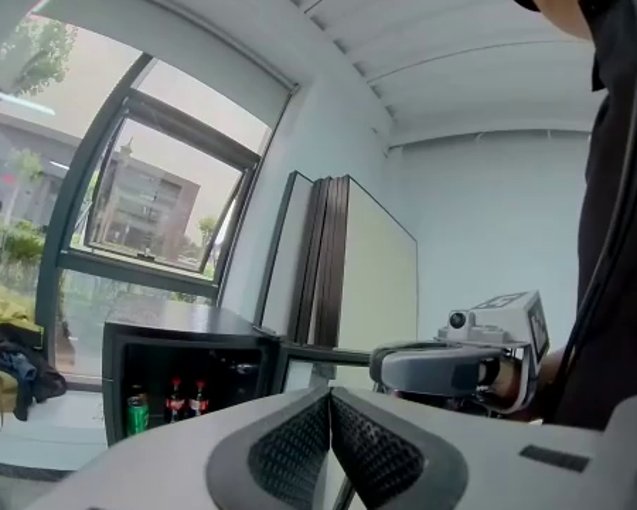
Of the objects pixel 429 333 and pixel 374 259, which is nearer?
pixel 374 259

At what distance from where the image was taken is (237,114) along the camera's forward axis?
4.122ft

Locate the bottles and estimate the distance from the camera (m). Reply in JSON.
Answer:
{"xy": [198, 403], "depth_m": 0.510}

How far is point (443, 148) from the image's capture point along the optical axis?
5.359ft

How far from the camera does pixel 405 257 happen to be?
136.0cm

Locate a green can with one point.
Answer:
(139, 411)

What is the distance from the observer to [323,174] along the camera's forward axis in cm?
136.1

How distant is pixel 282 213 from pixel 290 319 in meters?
0.545

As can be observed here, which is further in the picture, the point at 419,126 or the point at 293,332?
the point at 419,126

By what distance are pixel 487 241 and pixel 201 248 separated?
6.304 feet

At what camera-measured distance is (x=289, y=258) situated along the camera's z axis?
1.095 meters

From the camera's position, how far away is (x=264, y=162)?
4.398ft

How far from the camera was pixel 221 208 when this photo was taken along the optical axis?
54.10 inches

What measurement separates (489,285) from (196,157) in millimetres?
1983

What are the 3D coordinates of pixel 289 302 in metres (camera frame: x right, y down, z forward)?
(-0.148, 0.238, 1.055)

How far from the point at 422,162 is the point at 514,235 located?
3.262 ft

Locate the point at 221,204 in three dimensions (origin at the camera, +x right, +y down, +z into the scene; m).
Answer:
(-0.639, -0.344, 1.367)

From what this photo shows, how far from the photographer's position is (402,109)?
5.551 feet

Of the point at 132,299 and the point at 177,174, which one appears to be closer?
the point at 132,299
